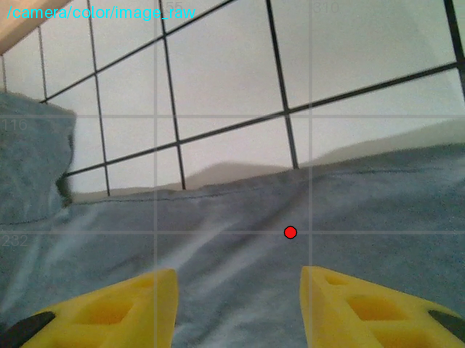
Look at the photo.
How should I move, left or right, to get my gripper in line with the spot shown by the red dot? right
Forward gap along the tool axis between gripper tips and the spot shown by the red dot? 94 mm
